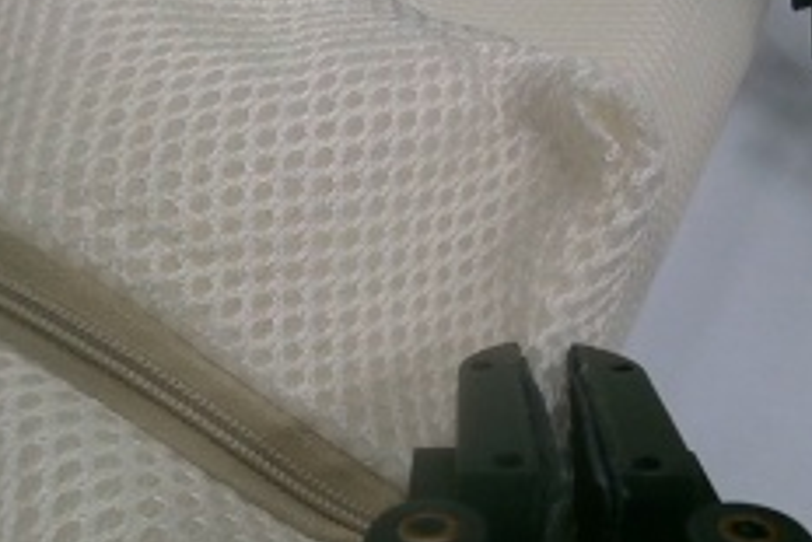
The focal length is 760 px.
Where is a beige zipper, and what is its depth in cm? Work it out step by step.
Location: (152, 393)
Endpoints: (134, 421), (188, 339)
Apparent size = sqrt((188 - 134)^2 + (421 - 339)^2) = 98 px
Physical size: about 1.8 cm
Distance from the camera = focal length * physical size / apparent size = 760 * 1.8 / 98 = 14.0 cm
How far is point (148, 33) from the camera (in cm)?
17.2
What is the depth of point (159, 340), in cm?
14.4
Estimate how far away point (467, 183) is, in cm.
17.1
